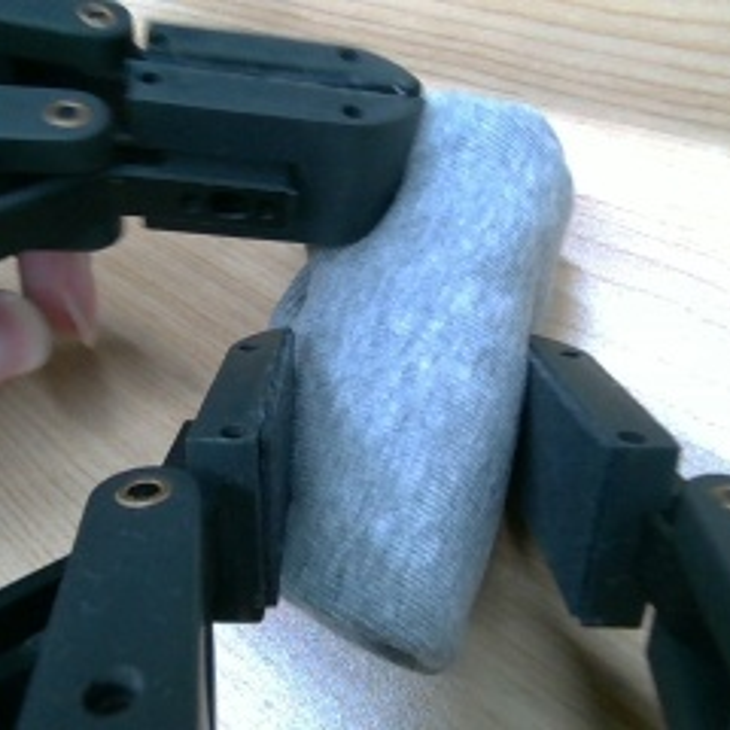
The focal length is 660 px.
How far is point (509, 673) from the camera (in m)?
0.10
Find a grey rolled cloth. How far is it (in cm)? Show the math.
Pixel: (421, 378)
Opposite edges: (338, 632), (460, 92)
Size in the image = sqrt((460 - 338)^2 + (632 - 92)^2) = 554 px
True size ≈ 7.4 cm
Depth = focal length * true size / size in the image = 660 * 7.4 / 554 = 8.8 cm
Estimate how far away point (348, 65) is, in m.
0.10
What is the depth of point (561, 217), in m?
0.10
